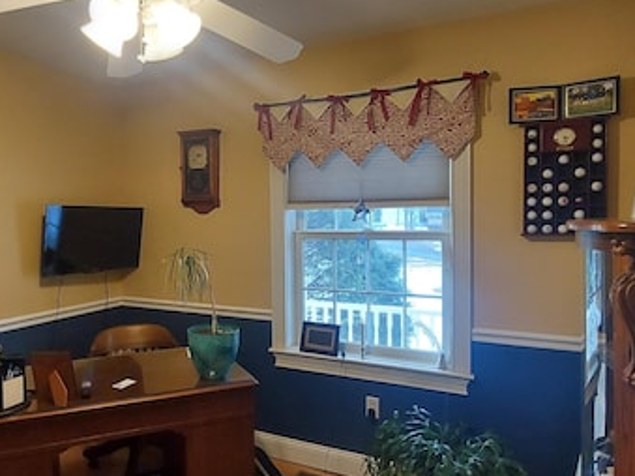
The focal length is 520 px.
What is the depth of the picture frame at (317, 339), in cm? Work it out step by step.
Edge pixels: (299, 339), (339, 338)
Real size: about 23.4 cm
Size in the image = sqrt((339 - 299)^2 + (339 - 338)^2) = 40 px
Distance = focal length * real size / size in the image = 520 * 23.4 / 40 = 304.2 cm
